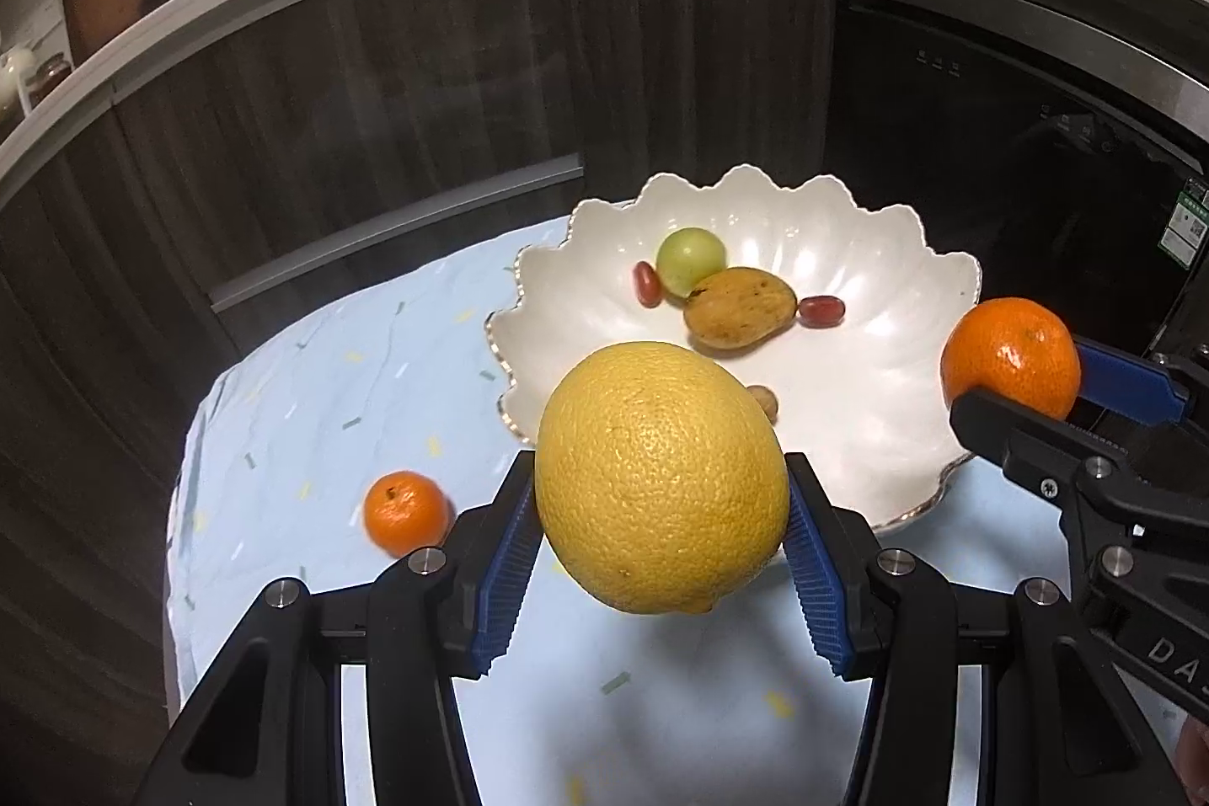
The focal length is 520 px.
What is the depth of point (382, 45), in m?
0.471
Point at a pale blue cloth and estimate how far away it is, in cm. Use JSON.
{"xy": [617, 733], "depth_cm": 17.4}
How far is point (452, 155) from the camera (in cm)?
60.4
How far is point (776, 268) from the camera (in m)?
0.369
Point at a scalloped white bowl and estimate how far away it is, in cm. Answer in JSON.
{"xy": [860, 398], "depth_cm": 29.1}
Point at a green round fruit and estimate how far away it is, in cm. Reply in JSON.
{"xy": [692, 254], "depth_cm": 33.4}
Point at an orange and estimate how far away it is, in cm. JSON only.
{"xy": [1010, 345], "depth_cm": 11.7}
